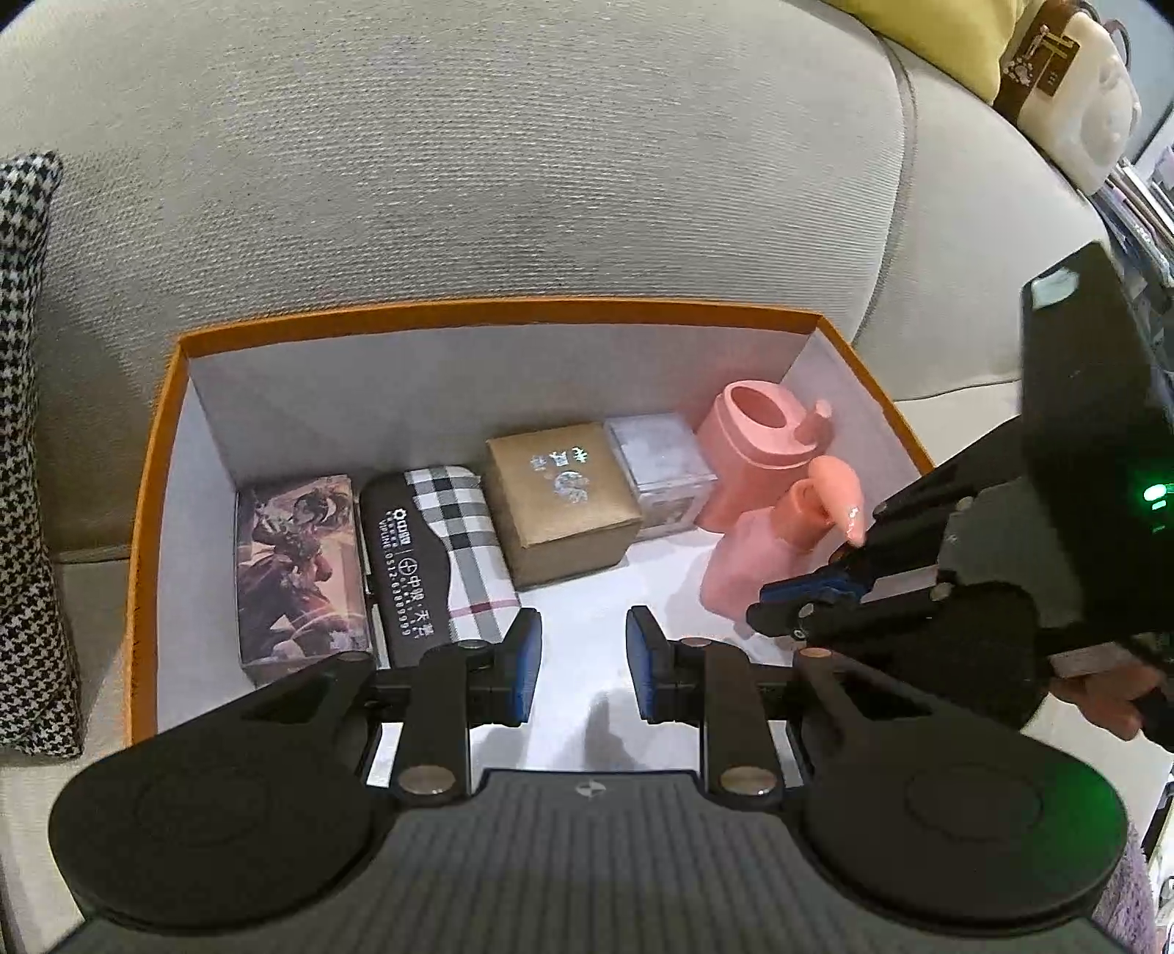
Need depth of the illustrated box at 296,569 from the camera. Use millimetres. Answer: 194 mm, roughly.
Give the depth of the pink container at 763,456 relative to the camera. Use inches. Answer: That's 9.3 in.
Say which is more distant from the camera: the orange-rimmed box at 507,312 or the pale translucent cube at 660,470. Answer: The pale translucent cube is the more distant one.
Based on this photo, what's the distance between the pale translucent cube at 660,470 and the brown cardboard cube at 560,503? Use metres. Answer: Roughly 0.052 m.
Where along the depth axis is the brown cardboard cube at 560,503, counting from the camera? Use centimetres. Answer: Approximately 22.4 cm.
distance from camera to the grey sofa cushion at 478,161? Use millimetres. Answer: Maybe 184 mm.
